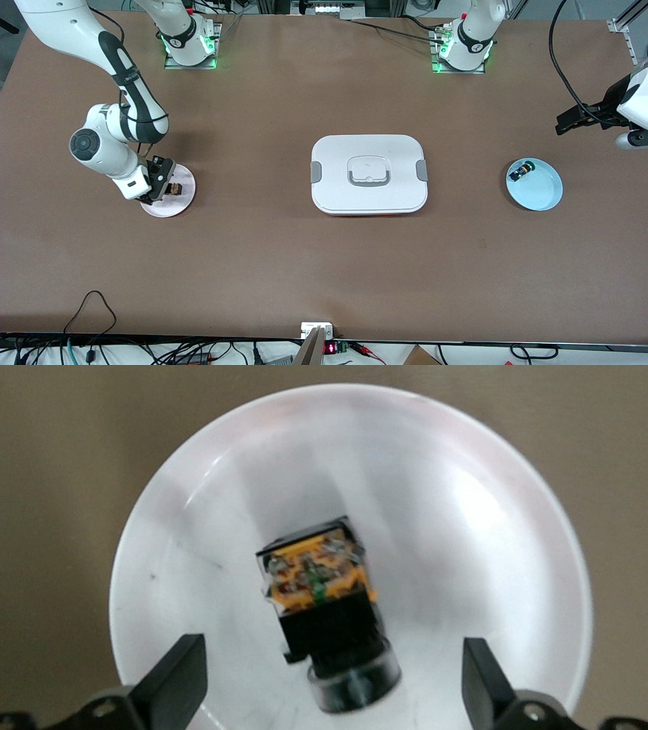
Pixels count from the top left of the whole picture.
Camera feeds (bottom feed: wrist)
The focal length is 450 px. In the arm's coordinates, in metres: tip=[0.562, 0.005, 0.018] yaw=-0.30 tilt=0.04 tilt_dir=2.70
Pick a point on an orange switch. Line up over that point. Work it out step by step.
Orange switch: at (324, 595)
Going straight down, the gripper lands at: (338, 649)
Offset right in the image ≈ -0.004 m
Offset up in the image ≈ 0.022 m
Image right, in the arm's axes = (cos(yaw), sin(yaw)) = (cos(-0.30), sin(-0.30)) = (0.955, -0.296)
Image up, in the arm's axes = (-sin(yaw), cos(yaw)) = (0.296, 0.955)
Move = offset right × image right + offset up × image up = -0.004 × (0.955, -0.296) + 0.022 × (0.296, 0.955) = (0.003, 0.022) m
Goal = tip + move = (0.562, 0.005) + (0.003, 0.022) = (0.565, 0.027) m
Length of the move = √(0.003² + 0.022²) = 0.022 m
Lined up before the move (within 0.02 m)? 0.022 ≥ 0.02, so no
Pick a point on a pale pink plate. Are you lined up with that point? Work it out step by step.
Pale pink plate: at (480, 520)
Going straight down, the gripper lands at: (338, 649)
Offset right in the image ≈ 0.054 m
Offset up in the image ≈ 0.044 m
Image right, in the arm's axes = (cos(yaw), sin(yaw)) = (cos(-0.30), sin(-0.30)) = (0.955, -0.296)
Image up, in the arm's axes = (-sin(yaw), cos(yaw)) = (0.296, 0.955)
Move = offset right × image right + offset up × image up = 0.054 × (0.955, -0.296) + 0.044 × (0.296, 0.955) = (0.065, 0.026) m
Goal = tip + move = (0.562, 0.005) + (0.065, 0.026) = (0.627, 0.031) m
Length of the move = √(0.065² + 0.026²) = 0.070 m
Lined up (within 0.02 m)? 0.070 ≥ 0.02, so no
